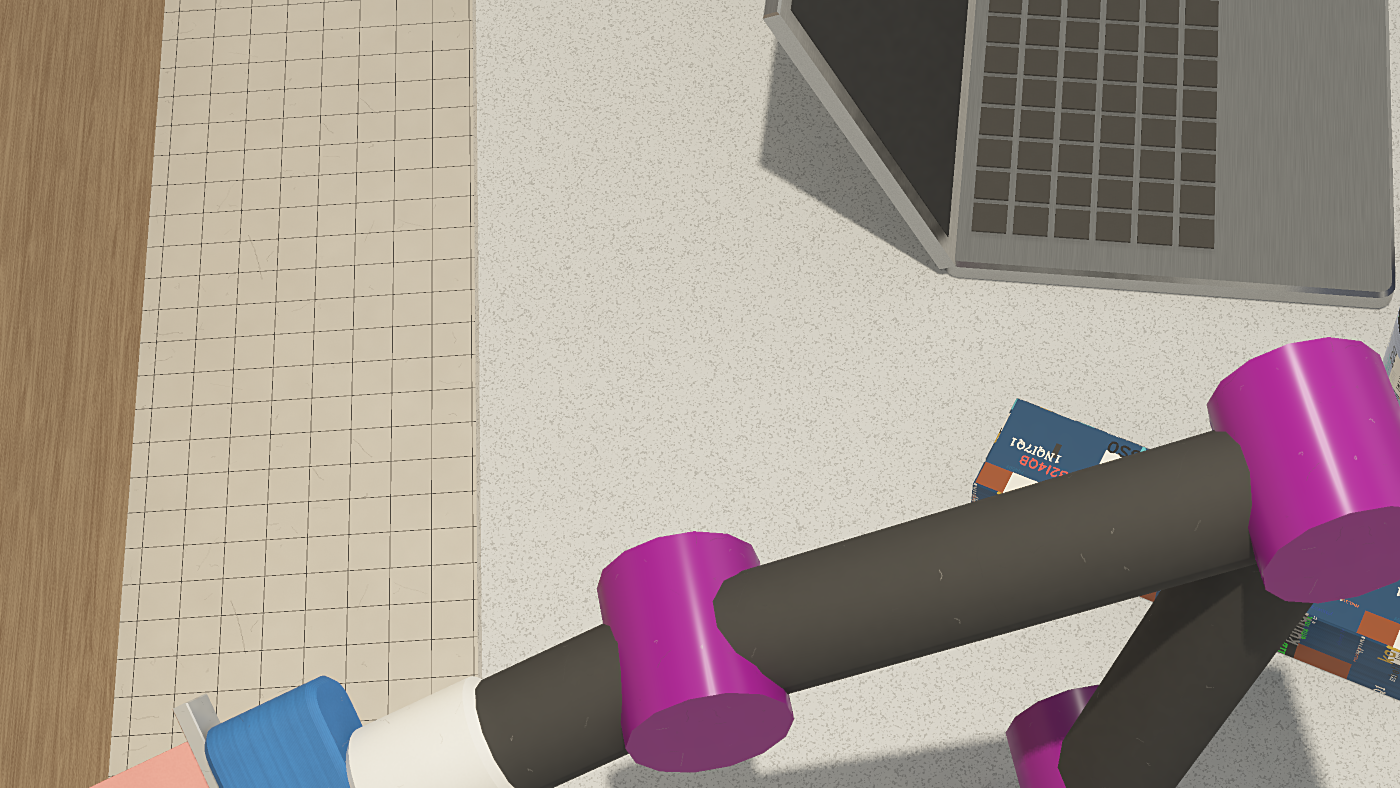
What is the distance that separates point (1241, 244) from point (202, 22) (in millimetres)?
1229

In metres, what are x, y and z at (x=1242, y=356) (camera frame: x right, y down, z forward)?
(0.245, -0.017, 1.218)

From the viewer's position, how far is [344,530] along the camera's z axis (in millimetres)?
1973

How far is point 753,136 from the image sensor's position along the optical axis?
1.297 metres

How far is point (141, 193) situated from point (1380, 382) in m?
1.470

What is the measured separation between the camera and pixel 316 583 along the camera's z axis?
1950 mm

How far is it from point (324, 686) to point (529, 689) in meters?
0.076

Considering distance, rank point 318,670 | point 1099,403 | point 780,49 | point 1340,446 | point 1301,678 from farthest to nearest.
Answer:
1. point 318,670
2. point 780,49
3. point 1099,403
4. point 1301,678
5. point 1340,446

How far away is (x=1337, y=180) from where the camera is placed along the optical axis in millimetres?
1255

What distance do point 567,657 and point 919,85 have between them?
0.450 meters

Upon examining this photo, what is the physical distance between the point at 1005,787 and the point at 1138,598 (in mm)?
107

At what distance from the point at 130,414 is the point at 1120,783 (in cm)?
123.9

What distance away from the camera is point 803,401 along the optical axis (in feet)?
3.983

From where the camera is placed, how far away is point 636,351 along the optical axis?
4.043ft

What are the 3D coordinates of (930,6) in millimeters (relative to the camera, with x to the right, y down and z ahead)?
(108, -181, 1263)

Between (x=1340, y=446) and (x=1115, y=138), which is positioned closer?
(x=1340, y=446)

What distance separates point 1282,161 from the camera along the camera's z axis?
1262 mm

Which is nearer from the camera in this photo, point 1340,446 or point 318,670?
point 1340,446

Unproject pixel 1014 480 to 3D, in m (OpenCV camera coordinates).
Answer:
(0.133, 0.037, 1.142)

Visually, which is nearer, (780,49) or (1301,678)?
(1301,678)

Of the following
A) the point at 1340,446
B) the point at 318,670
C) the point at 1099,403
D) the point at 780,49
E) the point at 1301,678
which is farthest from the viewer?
the point at 318,670

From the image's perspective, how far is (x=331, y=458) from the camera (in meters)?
2.007

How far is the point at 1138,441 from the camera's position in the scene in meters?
1.196
